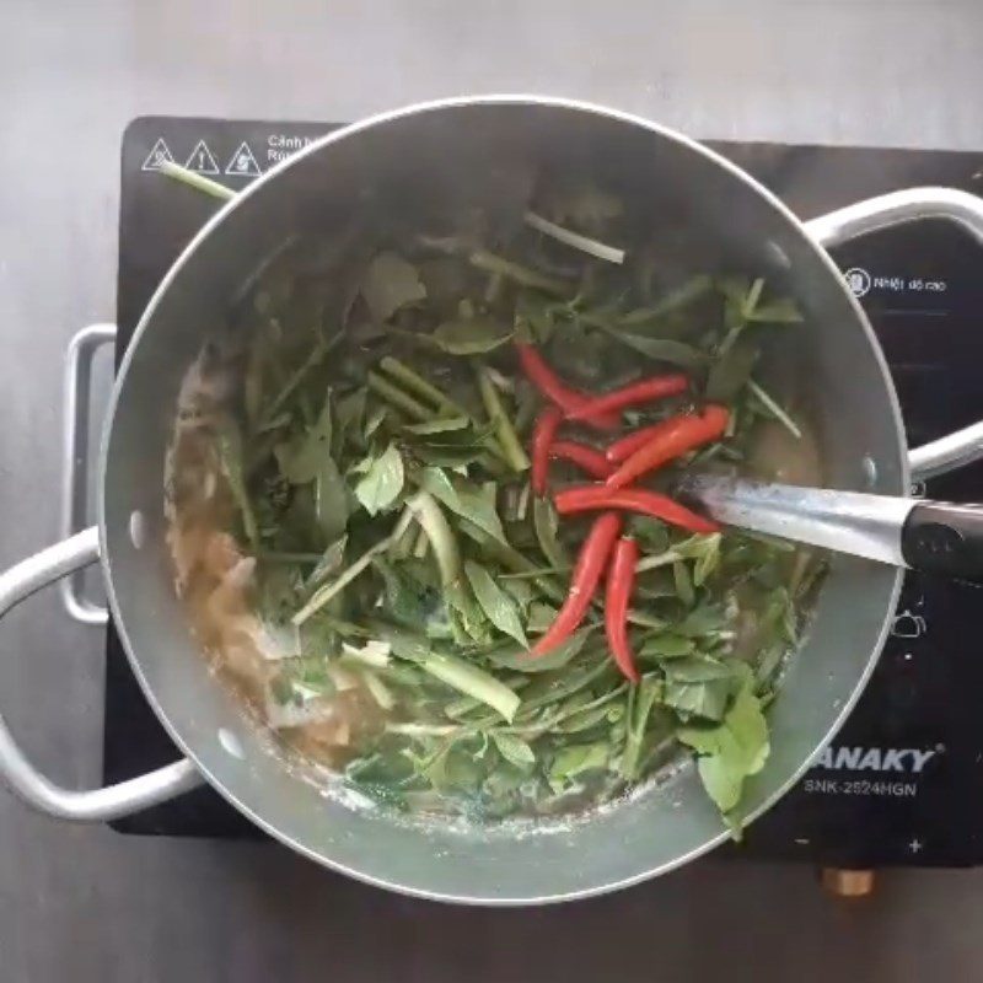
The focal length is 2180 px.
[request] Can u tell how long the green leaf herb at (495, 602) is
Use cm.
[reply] Around 3.8 centimetres long.
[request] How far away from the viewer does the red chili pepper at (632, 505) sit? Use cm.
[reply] Approximately 79.2 centimetres.
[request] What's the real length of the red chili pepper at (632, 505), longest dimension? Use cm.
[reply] That's around 6.0 centimetres.
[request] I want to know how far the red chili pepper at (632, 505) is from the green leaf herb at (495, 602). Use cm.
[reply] That's roughly 6.1 centimetres.
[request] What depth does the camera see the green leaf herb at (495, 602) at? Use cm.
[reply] Maybe 79.7 centimetres.
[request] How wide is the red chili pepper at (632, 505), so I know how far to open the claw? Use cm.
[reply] Around 0.9 centimetres, I'd say.
